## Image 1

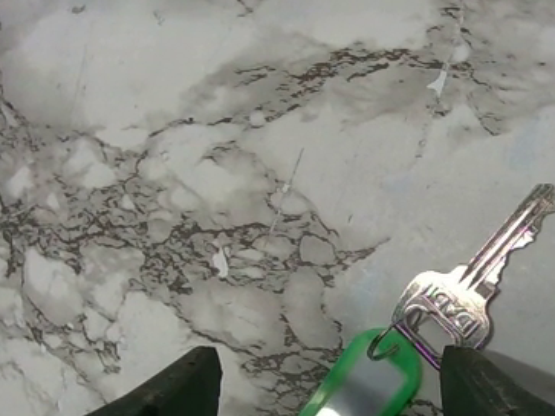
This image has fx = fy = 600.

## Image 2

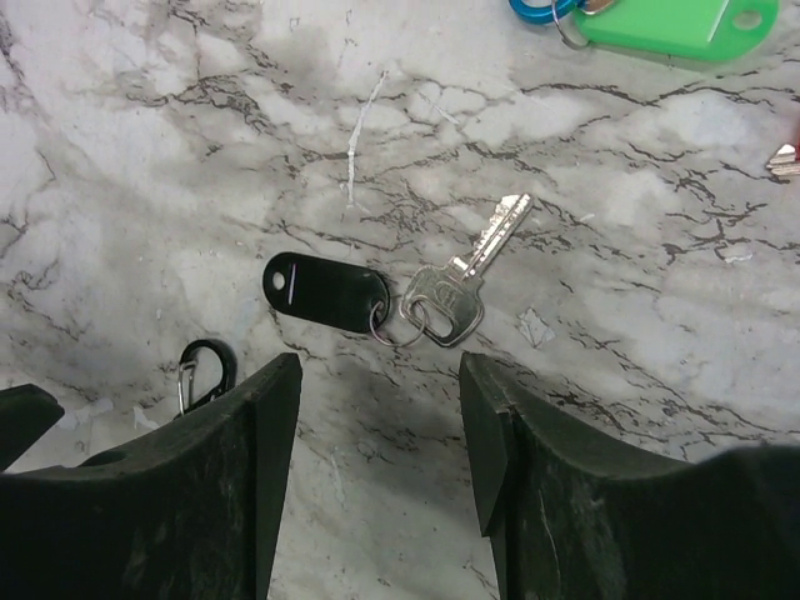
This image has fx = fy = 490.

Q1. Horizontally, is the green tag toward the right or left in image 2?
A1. Right

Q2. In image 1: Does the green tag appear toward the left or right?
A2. Right

